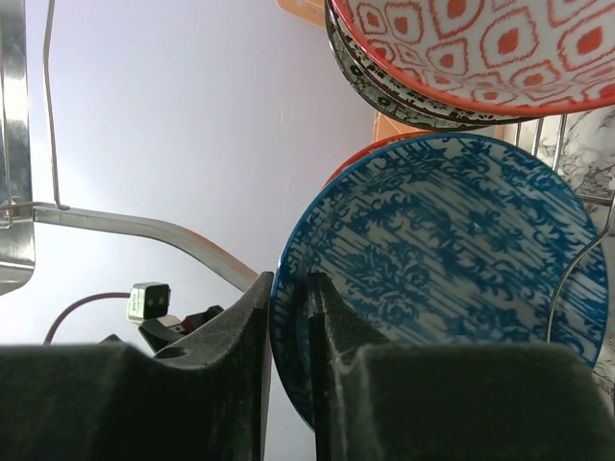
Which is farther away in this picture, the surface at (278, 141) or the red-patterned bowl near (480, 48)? The surface at (278, 141)
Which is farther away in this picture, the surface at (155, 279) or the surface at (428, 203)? The surface at (155, 279)
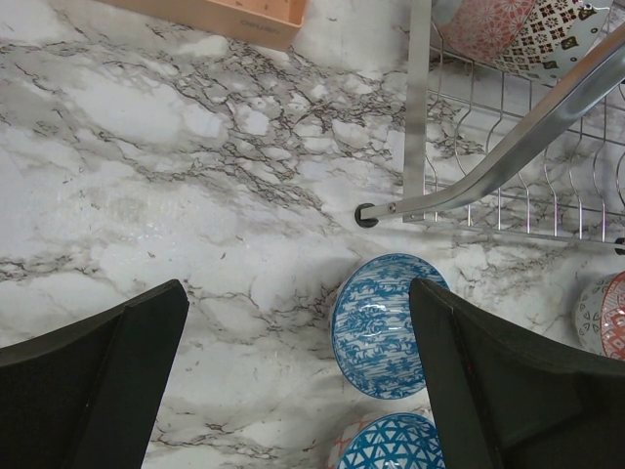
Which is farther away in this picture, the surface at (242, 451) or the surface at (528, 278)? The surface at (528, 278)
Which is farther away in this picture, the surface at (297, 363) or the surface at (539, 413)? The surface at (297, 363)
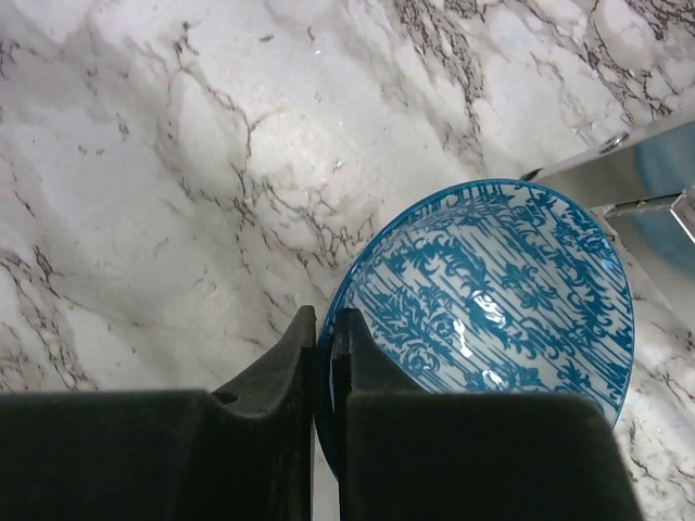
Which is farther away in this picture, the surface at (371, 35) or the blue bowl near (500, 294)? The surface at (371, 35)
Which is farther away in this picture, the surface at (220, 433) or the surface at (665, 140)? The surface at (665, 140)
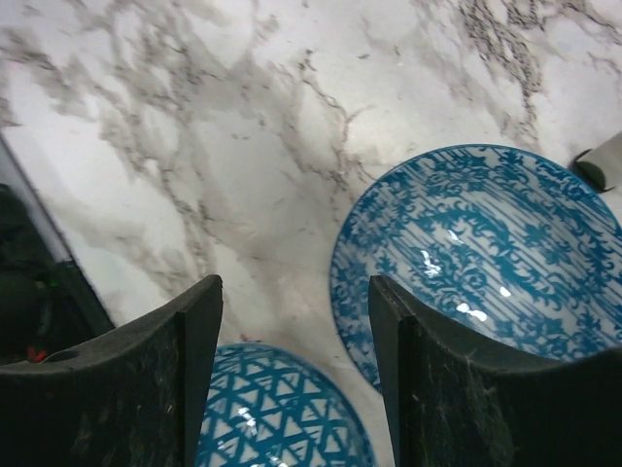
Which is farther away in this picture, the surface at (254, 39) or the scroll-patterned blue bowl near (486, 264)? The surface at (254, 39)
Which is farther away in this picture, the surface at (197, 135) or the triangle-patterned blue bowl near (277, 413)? The surface at (197, 135)
